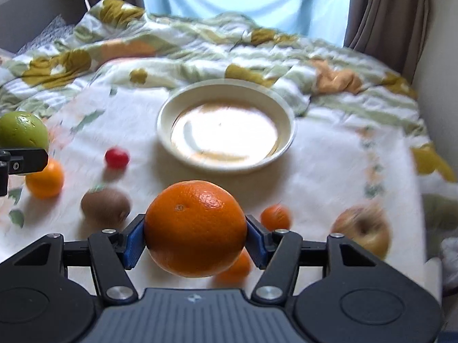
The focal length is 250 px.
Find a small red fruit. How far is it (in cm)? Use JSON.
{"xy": [116, 157], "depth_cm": 32.6}
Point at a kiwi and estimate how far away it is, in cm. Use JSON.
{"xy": [105, 205], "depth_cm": 25.6}
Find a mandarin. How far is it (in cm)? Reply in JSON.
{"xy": [44, 179], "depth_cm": 28.4}
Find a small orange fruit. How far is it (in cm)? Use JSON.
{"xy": [275, 217], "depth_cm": 24.5}
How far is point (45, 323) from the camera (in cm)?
4.0
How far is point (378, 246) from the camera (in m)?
0.180
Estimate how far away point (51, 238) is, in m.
0.083
